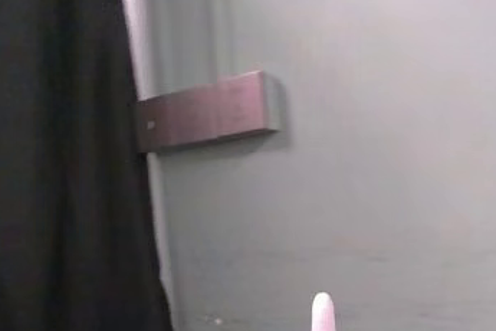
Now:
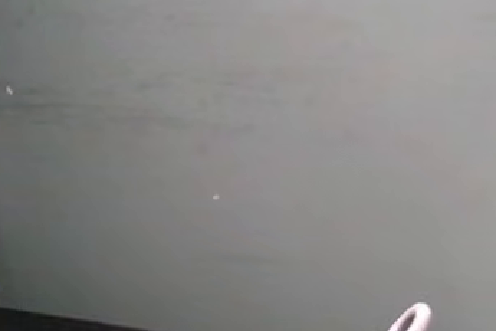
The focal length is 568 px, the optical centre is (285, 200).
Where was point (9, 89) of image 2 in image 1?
[218, 320]
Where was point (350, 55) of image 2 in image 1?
out of view
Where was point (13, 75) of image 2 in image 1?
[222, 307]
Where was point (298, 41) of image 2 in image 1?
[487, 273]
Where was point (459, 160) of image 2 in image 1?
out of view
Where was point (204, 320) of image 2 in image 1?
out of view
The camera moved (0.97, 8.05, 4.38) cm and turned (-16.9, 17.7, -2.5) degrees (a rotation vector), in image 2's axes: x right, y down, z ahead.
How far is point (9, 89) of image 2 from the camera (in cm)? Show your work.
In image 1: (218, 320)
Lens distortion: small
Corrected for the turn = (218, 320) rotated by (16.9, -17.7, 2.5) degrees = (27, 145)
Disparity in y = 145 - 89 = 56 px
Pixels from centre = 145 - 200 = -55 px
Depth = (focal length * move down - pixels from centre * move ahead) / disparity = (568 * 8.05 - (-55) * 4.38) / 56 = (4572.4 - (-240.9)) / 56 = 4813.3 / 56 = 86.0 cm
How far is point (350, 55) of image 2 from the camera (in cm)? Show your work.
In image 1: out of view, so can't triangulate
Depth: about 72.4 cm
